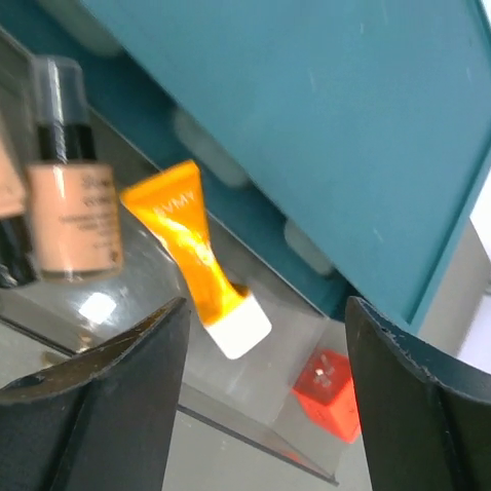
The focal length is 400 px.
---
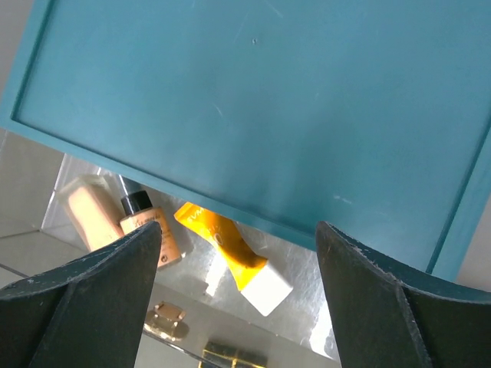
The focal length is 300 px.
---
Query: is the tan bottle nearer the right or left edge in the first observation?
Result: left
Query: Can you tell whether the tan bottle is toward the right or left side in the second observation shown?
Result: left
